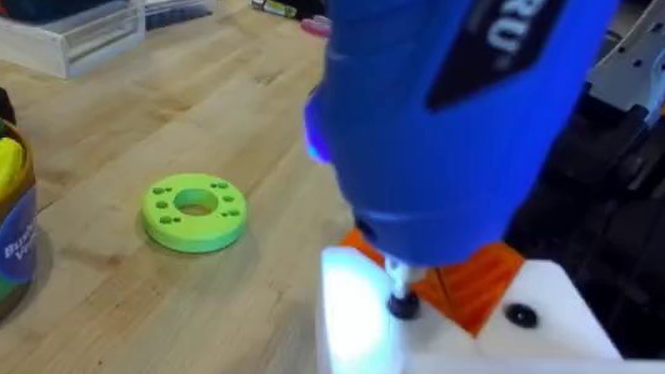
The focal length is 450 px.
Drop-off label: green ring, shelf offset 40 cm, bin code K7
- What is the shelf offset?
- The shelf offset is 40 cm.
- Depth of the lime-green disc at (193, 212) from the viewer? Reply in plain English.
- The camera is separated from the lime-green disc at (193, 212) by 15.7 inches.
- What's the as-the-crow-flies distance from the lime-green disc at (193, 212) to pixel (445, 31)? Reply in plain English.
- A string stretched from the lime-green disc at (193, 212) to pixel (445, 31) would measure 13.7 inches.
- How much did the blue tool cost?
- Can't tell from a photo.
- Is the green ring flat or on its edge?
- Lying flat.
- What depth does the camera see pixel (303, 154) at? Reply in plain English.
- In this image, the depth of pixel (303, 154) is roughly 20.6 inches.
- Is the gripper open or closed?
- I can't tell, because its jaws aren't clearly in view.
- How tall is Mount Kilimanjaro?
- Mount Kilimanjaro is about 5,895 metres tall.
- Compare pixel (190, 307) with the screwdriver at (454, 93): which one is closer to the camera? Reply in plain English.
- Of pixel (190, 307) and the screwdriver at (454, 93), the one in front from the camera's view is the screwdriver at (454, 93).
